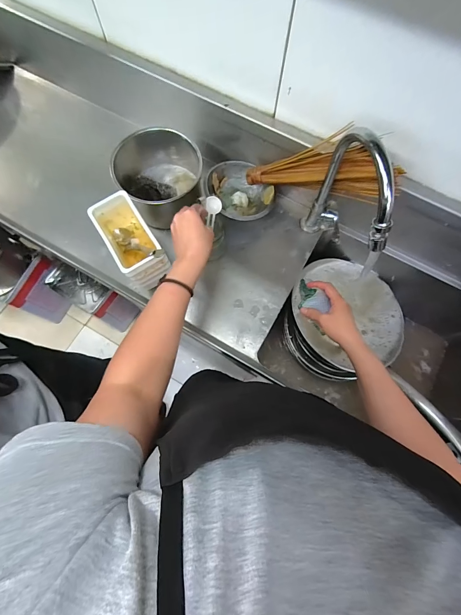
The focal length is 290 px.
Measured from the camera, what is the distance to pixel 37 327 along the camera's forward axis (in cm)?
145.4

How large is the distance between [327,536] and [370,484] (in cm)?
5.3

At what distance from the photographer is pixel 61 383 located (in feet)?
2.736

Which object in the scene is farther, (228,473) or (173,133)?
(173,133)

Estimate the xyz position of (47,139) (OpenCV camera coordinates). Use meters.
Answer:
(-0.455, -0.417, 0.716)

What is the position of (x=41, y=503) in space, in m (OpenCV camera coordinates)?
(-0.095, 0.099, 0.145)

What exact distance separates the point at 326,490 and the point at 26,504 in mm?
168

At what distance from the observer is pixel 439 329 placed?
2.504 ft

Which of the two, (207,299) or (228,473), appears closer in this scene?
(228,473)

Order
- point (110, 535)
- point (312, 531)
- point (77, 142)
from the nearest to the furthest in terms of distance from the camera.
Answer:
1. point (110, 535)
2. point (312, 531)
3. point (77, 142)

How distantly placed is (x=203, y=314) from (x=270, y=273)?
0.170m

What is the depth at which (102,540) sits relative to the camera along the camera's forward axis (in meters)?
0.130

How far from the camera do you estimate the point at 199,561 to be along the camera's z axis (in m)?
0.130

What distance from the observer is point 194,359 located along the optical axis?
1374 mm

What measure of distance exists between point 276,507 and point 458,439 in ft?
1.796

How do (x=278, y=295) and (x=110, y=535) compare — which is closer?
(x=110, y=535)

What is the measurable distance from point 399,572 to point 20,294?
4.542 ft

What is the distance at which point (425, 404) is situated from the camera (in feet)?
1.834

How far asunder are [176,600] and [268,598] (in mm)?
40

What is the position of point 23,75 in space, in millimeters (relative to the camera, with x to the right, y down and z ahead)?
(-555, -623, 772)

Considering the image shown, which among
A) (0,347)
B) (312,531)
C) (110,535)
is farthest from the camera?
(0,347)

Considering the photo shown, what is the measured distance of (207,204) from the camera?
1.777ft

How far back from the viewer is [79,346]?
141.0 cm
